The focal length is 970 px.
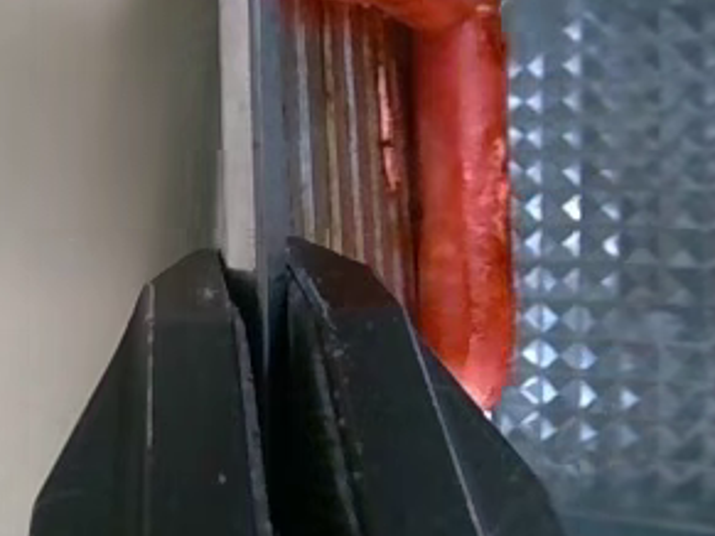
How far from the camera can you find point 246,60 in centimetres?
8.6

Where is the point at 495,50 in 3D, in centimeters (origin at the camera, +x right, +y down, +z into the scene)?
(2.2, -3.6, 16.5)

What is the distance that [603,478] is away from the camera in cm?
38.4

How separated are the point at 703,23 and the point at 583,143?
57 mm

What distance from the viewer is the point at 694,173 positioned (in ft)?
1.212

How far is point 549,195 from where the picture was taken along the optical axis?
38.0 centimetres

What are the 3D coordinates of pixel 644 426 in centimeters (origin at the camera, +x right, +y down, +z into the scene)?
(10.1, 5.6, 38.0)

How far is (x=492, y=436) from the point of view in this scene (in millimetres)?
70

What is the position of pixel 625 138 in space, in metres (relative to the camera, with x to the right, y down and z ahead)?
(0.096, -0.048, 0.375)

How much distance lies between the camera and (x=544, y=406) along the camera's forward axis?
0.376 meters

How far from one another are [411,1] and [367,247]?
0.035m

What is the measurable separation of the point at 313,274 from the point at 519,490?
2.5 cm

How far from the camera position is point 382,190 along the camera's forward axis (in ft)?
0.488

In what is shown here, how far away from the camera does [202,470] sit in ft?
0.207

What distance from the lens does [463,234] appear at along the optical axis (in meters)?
0.159

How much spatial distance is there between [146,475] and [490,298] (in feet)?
0.340
